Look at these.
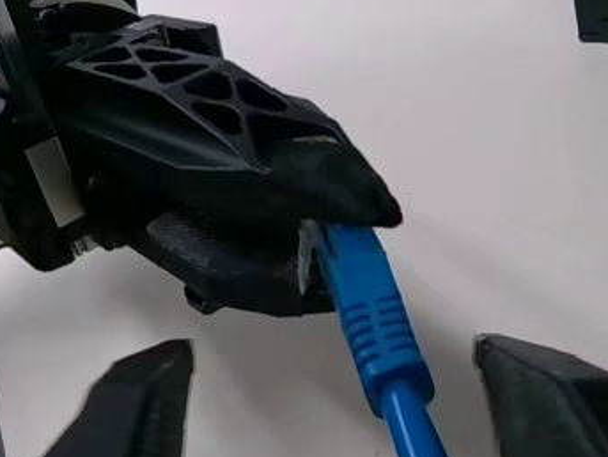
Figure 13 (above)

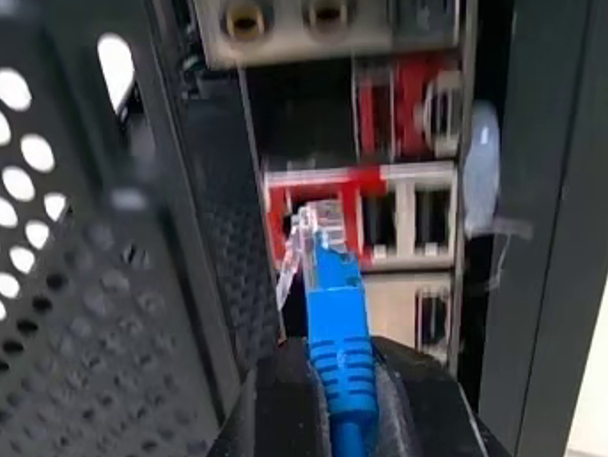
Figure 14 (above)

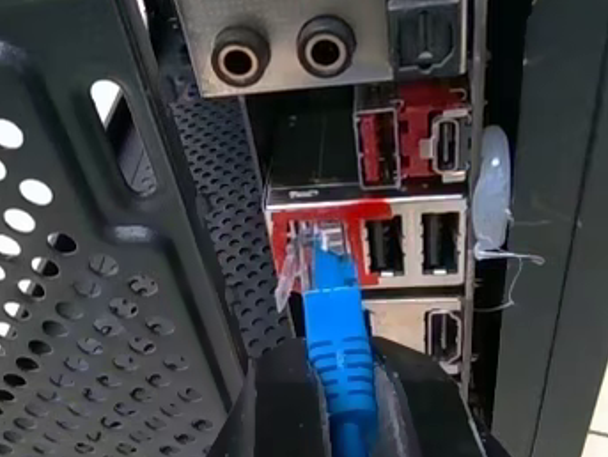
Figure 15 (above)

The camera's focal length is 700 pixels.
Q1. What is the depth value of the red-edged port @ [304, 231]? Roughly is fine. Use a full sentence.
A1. The red-edged port @ [304, 231] appears at a camera distance of 12 centimetres.

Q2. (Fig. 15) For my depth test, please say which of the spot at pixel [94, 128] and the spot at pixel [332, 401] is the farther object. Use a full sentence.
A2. Of the spot at pixel [94, 128] and the spot at pixel [332, 401], the one with the larger depth is the spot at pixel [94, 128].

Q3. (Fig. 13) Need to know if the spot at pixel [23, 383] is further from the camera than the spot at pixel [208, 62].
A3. yes

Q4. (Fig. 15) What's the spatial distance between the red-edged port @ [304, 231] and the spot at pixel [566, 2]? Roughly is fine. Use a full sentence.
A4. Measured point to point, the red-edged port @ [304, 231] and the spot at pixel [566, 2] are 5 centimetres apart.

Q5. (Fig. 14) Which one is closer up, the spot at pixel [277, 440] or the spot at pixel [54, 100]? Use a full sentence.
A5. Of the two, the spot at pixel [277, 440] and the spot at pixel [54, 100], the one nearest the camera is the spot at pixel [277, 440].

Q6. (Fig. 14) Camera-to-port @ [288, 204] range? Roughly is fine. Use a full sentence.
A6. From the lens, the port @ [288, 204] is about 12 centimetres away.

